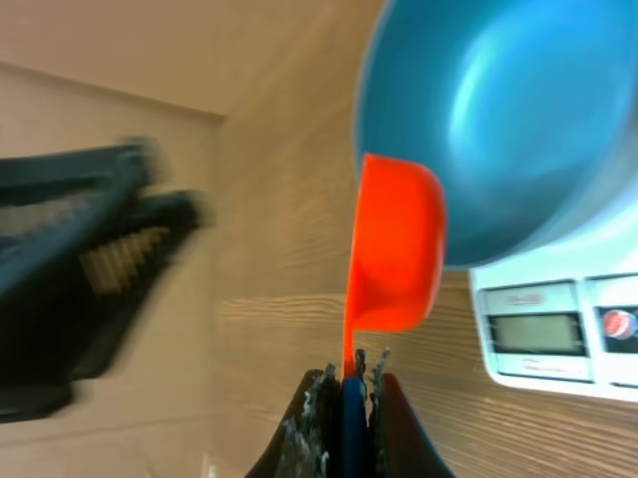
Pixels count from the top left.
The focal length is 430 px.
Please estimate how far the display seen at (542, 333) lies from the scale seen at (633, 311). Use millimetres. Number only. 52
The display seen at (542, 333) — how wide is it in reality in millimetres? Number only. 21
